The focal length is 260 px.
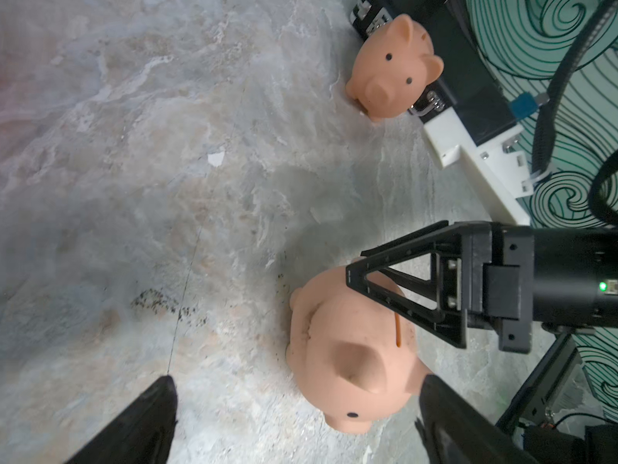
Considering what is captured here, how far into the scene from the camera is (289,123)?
13.01 inches

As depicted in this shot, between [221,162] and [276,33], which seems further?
[276,33]

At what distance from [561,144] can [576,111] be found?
0.06 metres

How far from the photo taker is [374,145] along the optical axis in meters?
0.41

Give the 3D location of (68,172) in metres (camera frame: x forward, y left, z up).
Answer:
(0.197, 0.190, 0.044)

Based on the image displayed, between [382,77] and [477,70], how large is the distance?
1.044 ft

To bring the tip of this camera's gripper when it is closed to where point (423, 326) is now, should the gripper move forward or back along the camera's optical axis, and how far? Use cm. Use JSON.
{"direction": "forward", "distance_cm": 7.8}

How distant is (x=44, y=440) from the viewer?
0.497 feet

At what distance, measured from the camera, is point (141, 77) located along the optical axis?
0.814ft

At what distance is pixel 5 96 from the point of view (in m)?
0.19

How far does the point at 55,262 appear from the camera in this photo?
178 millimetres

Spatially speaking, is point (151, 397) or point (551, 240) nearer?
point (151, 397)

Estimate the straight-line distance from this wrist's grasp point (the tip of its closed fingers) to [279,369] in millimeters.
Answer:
159

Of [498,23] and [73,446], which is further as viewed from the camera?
[498,23]

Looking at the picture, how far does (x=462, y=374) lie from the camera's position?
360mm

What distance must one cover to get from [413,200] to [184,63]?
0.35 metres

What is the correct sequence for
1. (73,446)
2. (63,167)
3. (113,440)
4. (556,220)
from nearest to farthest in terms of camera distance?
(113,440)
(73,446)
(63,167)
(556,220)

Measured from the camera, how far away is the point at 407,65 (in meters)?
0.33

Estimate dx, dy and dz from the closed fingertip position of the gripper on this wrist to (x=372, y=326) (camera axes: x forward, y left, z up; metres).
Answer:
(0.093, -0.049, -0.012)

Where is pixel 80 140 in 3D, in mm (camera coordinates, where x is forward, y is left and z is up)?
(207, 189, 71)

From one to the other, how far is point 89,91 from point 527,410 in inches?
25.73

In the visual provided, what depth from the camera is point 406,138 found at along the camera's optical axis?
1.493 feet

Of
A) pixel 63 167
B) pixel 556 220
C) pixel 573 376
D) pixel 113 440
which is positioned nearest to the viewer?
pixel 113 440

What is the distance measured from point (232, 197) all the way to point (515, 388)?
1.630 feet

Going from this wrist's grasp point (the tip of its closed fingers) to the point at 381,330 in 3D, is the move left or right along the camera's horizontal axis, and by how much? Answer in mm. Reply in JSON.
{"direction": "right", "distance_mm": 56}

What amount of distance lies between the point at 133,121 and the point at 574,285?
345 millimetres

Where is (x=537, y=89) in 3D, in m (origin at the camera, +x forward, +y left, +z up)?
(0.542, -0.452, 0.265)
